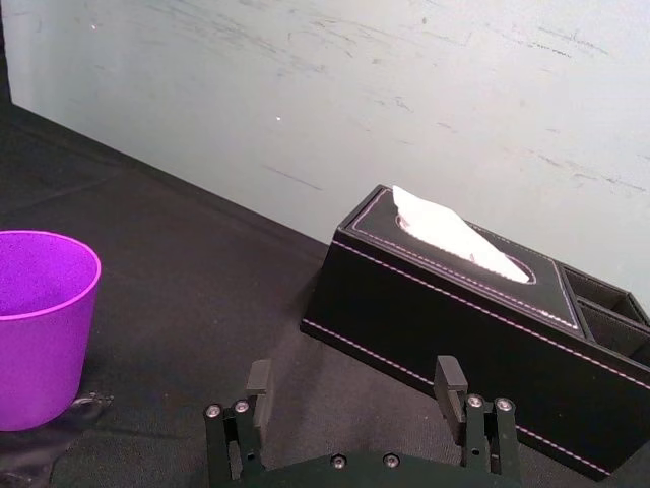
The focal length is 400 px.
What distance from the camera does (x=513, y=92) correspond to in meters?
0.547

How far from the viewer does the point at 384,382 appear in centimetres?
29.5

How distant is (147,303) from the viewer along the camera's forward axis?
290mm

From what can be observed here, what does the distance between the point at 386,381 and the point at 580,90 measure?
18.76 inches

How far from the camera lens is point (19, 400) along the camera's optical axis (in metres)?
0.178

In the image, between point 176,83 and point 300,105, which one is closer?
point 300,105

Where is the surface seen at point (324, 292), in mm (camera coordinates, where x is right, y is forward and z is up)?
(-3, 292, -30)

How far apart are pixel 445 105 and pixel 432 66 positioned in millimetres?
57

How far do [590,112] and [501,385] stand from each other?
17.30 inches

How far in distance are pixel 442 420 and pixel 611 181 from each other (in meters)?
0.461

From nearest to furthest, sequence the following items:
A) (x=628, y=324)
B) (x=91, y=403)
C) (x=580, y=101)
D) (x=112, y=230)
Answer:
(x=91, y=403) → (x=628, y=324) → (x=112, y=230) → (x=580, y=101)

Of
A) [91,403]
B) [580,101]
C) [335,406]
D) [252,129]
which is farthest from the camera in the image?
[252,129]

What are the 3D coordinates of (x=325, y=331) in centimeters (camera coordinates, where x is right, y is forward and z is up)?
(-0.3, 30.6, -6.2)

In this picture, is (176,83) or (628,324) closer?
(628,324)

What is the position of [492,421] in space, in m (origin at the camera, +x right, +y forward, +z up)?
(0.061, 0.148, -0.064)

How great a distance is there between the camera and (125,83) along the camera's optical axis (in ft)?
2.483

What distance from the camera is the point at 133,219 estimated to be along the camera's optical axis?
14.70 inches

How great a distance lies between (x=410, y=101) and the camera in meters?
0.596

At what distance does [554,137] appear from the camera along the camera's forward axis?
1.805 feet

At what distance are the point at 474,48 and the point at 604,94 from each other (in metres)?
0.177

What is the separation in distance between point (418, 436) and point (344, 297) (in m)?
0.105

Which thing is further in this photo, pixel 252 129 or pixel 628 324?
pixel 252 129

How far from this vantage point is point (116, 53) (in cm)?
73.8
